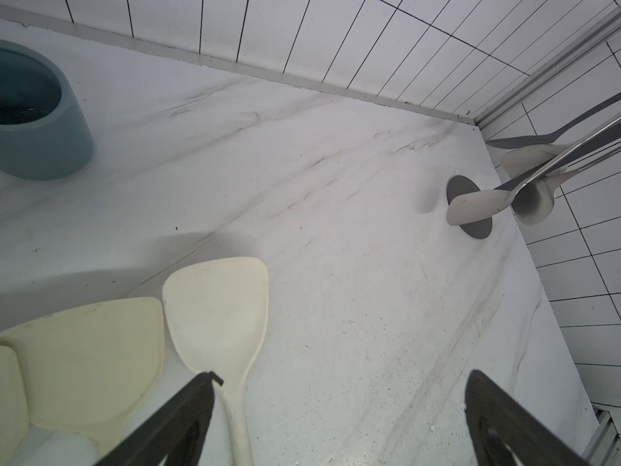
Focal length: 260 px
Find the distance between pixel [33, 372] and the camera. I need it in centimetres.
19.3 cm
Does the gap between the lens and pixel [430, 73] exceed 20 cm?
yes
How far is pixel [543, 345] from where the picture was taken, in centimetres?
51.0 cm
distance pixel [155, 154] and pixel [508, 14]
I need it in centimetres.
60.7 cm
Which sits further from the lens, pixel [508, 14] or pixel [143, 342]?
pixel [508, 14]
